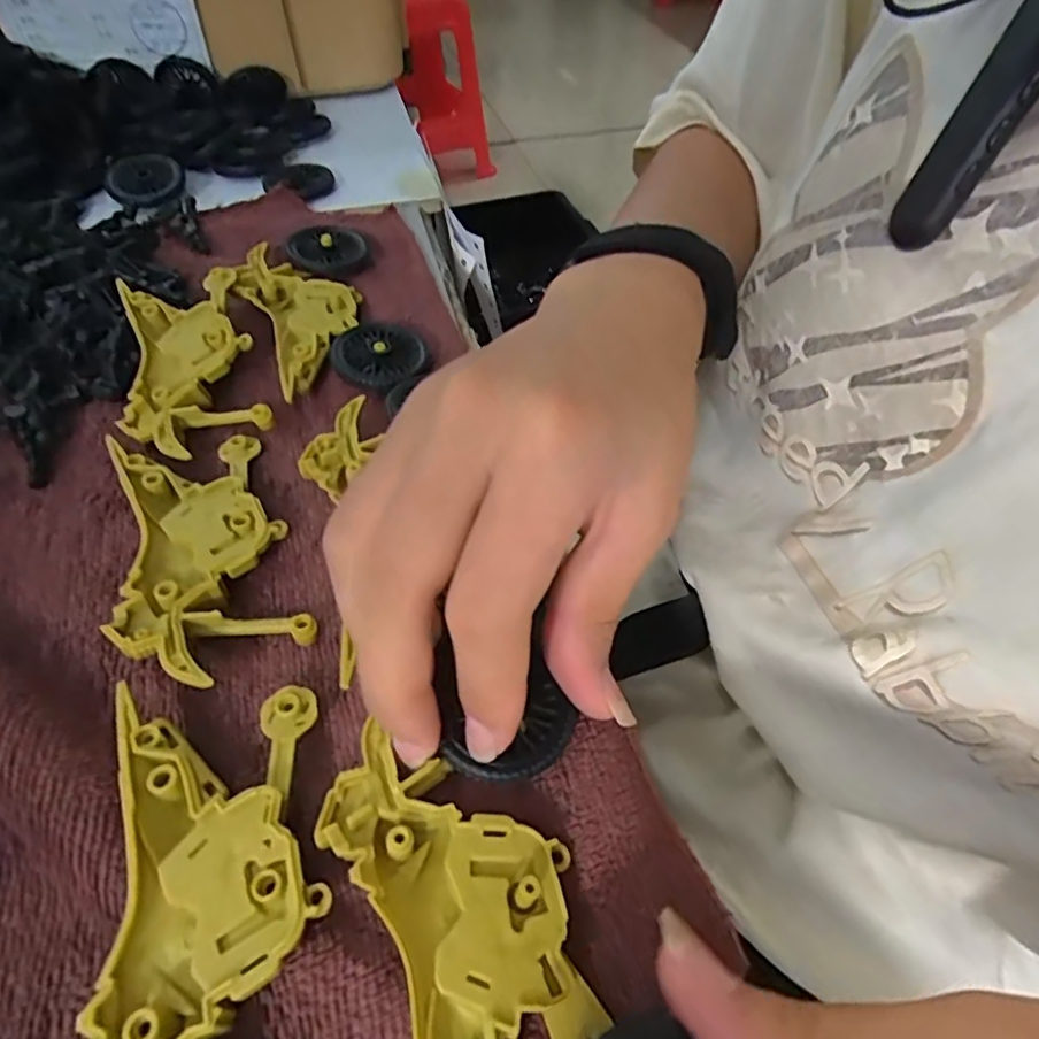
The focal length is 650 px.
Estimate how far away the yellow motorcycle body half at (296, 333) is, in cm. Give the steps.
Edge pixels: (360, 293), (283, 398)
Real span ≈ 5.5 cm
Span in the image = √((360 − 283)² + (398 − 293)²) = 130 px
Depth = focal length × real span ÷ span in the image = 650 × 5.5 ÷ 130 = 27.5 cm
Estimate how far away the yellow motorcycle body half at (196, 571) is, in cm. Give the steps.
Edge pixels: (108, 437), (310, 644)
Real span ≈ 9.0 cm
Span in the image = √((310 − 108)² + (644 − 437)²) = 289 px
Depth = focal length × real span ÷ span in the image = 650 × 9.0 ÷ 289 = 20.2 cm
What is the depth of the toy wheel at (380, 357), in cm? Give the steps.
Edge pixels: (329, 357), (432, 358)
Real span ≈ 4.1 cm
Span in the image = √((432 − 329)² + (358 − 357)²) = 103 px
Depth = focal length × real span ÷ span in the image = 650 × 4.1 ÷ 103 = 25.9 cm
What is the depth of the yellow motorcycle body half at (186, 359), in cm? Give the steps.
Edge pixels: (118, 281), (270, 427)
Real span ≈ 8.2 cm
Span in the image = √((270 − 118)² + (427 − 281)²) = 211 px
Depth = focal length × real span ÷ span in the image = 650 × 8.2 ÷ 211 = 25.3 cm
